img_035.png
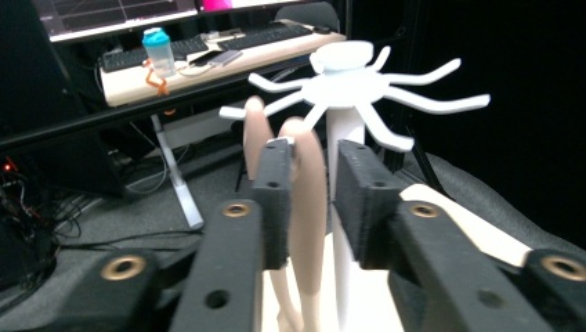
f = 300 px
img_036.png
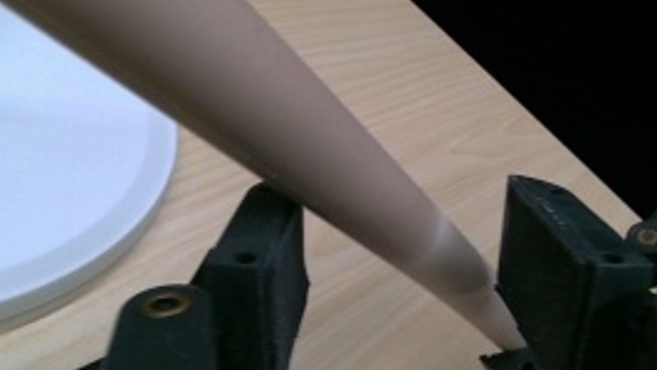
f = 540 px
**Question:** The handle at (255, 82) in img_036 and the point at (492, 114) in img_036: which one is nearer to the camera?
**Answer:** the handle at (255, 82) in img_036

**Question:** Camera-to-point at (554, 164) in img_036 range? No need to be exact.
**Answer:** about 0.4 metres

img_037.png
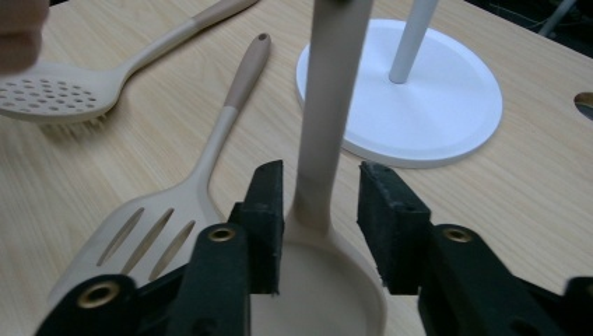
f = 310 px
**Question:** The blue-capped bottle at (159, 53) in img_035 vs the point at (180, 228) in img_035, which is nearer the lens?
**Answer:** the blue-capped bottle at (159, 53) in img_035

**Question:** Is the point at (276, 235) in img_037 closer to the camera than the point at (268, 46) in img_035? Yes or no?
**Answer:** yes

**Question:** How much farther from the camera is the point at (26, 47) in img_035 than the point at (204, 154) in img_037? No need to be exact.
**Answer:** 0.8 metres

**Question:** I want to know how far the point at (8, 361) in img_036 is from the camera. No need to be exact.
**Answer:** about 0.2 metres

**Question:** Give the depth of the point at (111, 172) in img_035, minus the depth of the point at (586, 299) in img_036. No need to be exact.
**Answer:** 1.4 metres

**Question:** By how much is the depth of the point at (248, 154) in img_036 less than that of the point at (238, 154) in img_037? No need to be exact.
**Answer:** 0.2 metres

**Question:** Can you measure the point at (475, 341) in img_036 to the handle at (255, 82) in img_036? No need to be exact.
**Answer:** about 0.2 metres

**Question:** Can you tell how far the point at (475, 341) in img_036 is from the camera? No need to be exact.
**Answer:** about 0.3 metres

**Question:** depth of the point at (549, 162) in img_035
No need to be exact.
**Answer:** about 1.1 metres

